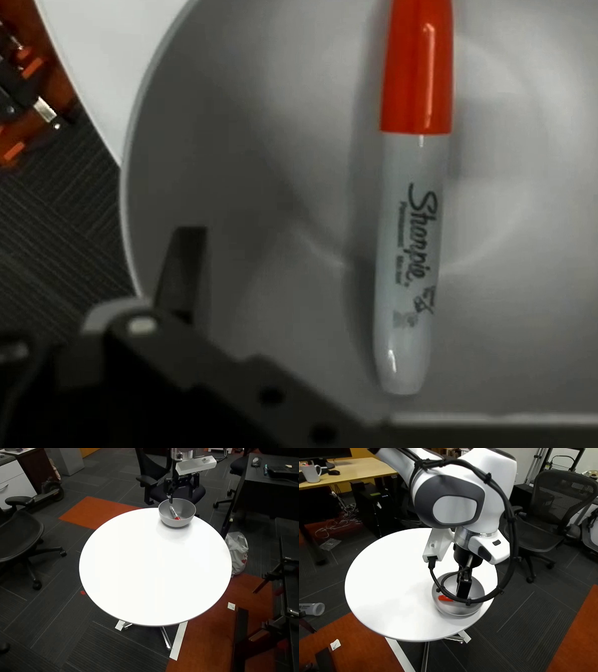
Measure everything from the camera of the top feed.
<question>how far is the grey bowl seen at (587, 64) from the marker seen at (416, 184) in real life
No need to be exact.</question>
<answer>~66 millimeters</answer>
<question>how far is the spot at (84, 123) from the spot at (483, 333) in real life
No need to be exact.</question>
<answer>~842 millimeters</answer>
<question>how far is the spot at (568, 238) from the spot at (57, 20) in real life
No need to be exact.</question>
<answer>~186 millimeters</answer>
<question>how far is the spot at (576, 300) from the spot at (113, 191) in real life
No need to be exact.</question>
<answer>~859 millimeters</answer>
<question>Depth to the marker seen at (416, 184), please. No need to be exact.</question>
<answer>~231 millimeters</answer>
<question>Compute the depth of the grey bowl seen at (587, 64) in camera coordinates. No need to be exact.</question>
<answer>~232 millimeters</answer>
